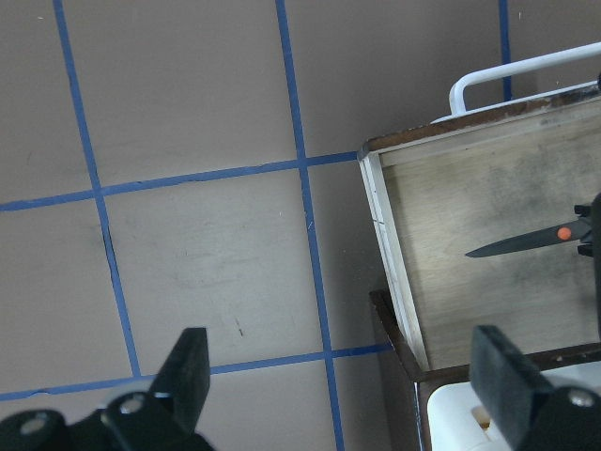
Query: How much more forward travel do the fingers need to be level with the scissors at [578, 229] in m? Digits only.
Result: 0.209
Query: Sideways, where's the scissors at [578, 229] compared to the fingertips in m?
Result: right 0.207
